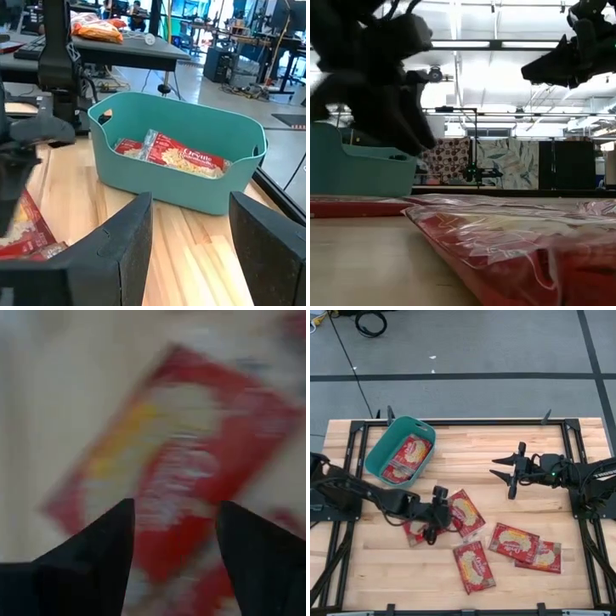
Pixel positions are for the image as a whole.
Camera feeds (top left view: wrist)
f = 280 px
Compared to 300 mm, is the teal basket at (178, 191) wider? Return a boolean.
False

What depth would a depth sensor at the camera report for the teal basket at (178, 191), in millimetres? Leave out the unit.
412

